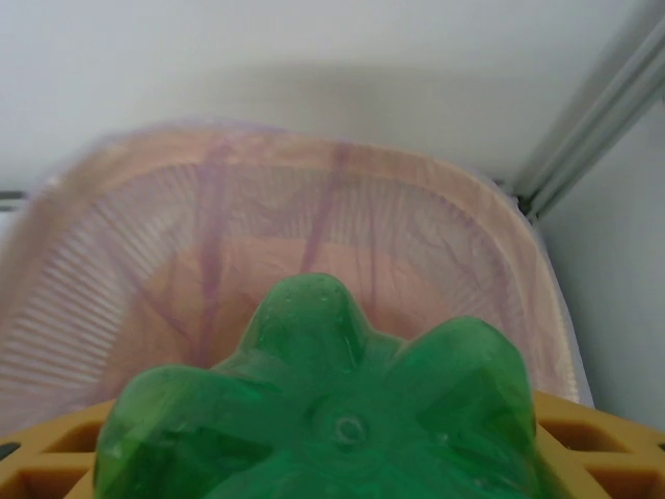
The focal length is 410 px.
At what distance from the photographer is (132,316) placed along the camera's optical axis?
0.274 metres

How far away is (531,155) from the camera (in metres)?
0.552

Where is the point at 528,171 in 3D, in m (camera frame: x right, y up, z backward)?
(0.270, 0.107, -0.565)

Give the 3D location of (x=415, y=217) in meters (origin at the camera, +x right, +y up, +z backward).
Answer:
(0.052, 0.020, -0.262)

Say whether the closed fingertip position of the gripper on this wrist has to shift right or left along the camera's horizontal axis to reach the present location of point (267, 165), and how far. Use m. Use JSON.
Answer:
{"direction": "left", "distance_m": 0.040}

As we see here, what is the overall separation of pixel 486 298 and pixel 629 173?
0.395 meters

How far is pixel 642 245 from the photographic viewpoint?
1.603 feet

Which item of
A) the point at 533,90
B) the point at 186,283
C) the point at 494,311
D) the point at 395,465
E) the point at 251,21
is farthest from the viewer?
the point at 533,90

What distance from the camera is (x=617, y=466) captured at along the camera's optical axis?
0.058 metres

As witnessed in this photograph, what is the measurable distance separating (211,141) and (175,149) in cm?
2.0

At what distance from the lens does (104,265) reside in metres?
0.238

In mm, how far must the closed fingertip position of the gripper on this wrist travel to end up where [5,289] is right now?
166

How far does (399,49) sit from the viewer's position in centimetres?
40.3

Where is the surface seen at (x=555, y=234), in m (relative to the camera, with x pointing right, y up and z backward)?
(0.322, 0.021, -0.591)

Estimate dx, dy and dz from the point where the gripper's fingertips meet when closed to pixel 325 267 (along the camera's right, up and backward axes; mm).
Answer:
(-7, 19, -236)

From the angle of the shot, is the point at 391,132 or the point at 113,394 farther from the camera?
the point at 391,132

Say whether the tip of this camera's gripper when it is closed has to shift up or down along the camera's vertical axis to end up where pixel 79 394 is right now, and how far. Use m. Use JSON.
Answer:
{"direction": "down", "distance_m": 0.046}

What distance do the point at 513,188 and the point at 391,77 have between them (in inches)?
10.81

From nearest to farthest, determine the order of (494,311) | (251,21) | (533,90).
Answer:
(494,311)
(251,21)
(533,90)

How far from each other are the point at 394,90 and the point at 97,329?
1.210 ft

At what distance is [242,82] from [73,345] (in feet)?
1.030

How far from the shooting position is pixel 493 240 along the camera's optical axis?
0.216 m

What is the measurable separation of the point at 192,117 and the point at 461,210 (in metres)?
0.357

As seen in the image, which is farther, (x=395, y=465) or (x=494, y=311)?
(x=494, y=311)

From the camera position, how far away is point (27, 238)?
0.185 metres

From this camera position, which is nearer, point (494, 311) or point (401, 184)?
point (494, 311)

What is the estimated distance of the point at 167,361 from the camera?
0.327 meters
